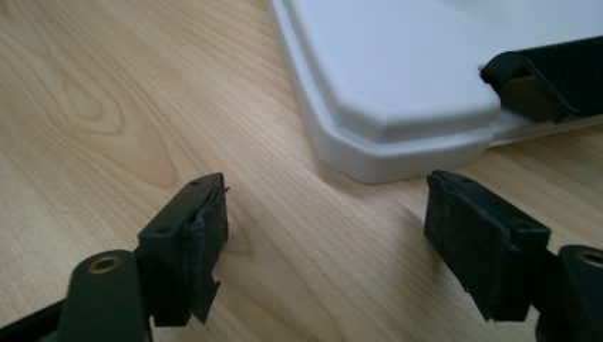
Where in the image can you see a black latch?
548,70
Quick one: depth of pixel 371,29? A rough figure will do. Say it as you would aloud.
twelve centimetres
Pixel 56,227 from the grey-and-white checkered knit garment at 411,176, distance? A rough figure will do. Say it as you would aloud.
no grey-and-white checkered knit garment in view
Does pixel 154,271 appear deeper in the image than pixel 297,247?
no
